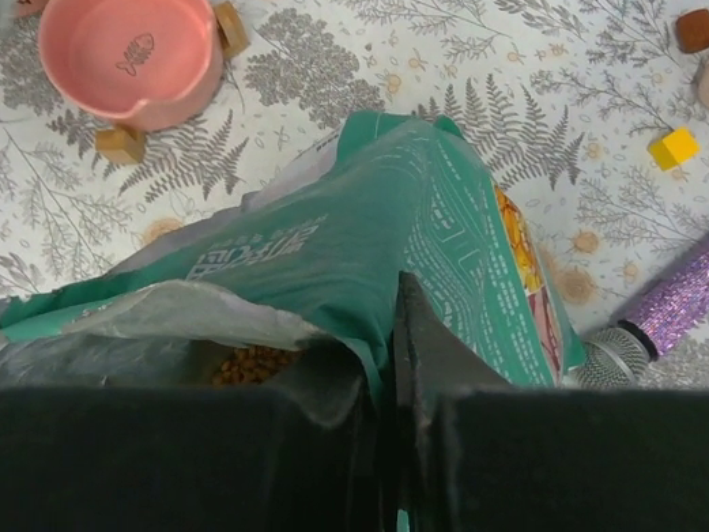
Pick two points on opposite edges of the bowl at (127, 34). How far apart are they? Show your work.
Real size ≈ 13.4 cm
Opposite edges: (46, 6), (220, 76)
Size in the image = √((220 - 46)² + (76 - 6)²) = 188 px
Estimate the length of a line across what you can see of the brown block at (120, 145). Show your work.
Real size ≈ 3.6 cm
Opposite edges: (95, 145), (144, 145)
Size in the image = 144 - 95 = 49 px
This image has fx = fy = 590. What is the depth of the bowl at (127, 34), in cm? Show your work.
Distance = focal length × real size / size in the image = 590 × 13.4 / 188 = 42.1 cm
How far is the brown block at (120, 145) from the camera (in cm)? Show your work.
Distance = focal length × real size / size in the image = 590 × 3.6 / 49 = 43.3 cm
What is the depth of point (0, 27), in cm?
22.6
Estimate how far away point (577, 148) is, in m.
0.51
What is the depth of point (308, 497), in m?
0.04
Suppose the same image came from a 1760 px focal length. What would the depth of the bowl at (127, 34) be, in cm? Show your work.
Distance = focal length × real size / size in the image = 1760 × 13.4 / 188 = 125.4 cm
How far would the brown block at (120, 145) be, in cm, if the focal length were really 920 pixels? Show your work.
Distance = focal length × real size / size in the image = 920 × 3.6 / 49 = 67.6 cm
